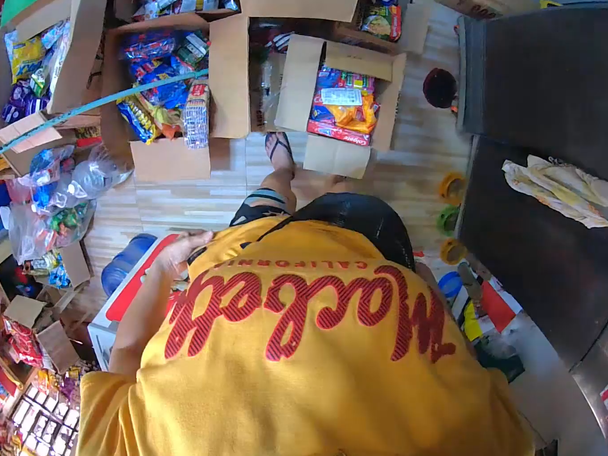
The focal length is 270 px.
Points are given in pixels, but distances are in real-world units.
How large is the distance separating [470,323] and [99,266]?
2.301 metres

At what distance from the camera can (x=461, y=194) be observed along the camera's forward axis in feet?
4.163

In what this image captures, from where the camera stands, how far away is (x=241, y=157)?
46.01 inches

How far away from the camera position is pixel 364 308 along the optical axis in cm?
19.6

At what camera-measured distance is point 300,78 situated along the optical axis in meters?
0.815

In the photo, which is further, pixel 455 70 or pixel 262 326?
pixel 455 70

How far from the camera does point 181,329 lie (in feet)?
0.575

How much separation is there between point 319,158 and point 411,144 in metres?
0.543

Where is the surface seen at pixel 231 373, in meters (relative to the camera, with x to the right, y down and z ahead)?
(-0.043, 0.092, 0.150)

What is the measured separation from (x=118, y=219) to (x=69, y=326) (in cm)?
123.1

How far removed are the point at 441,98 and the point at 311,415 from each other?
134.0 cm

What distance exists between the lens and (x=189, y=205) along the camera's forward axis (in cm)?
126.3

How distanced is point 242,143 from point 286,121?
12.43 inches

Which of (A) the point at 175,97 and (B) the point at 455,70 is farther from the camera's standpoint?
(B) the point at 455,70

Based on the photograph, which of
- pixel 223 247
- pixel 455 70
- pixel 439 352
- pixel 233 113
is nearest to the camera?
pixel 439 352

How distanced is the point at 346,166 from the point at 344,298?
779 mm

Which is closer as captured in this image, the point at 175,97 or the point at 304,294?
the point at 304,294

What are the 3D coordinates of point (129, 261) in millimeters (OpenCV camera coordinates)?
(-847, 176, 1139)

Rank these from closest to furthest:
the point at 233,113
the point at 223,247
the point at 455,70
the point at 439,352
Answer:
1. the point at 439,352
2. the point at 223,247
3. the point at 233,113
4. the point at 455,70

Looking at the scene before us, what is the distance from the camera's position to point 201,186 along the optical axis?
1.228 m

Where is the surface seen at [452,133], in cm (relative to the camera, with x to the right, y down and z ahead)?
(71.9, -43.4, 111.3)

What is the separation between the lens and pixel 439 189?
1265 millimetres

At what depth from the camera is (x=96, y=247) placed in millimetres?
1306
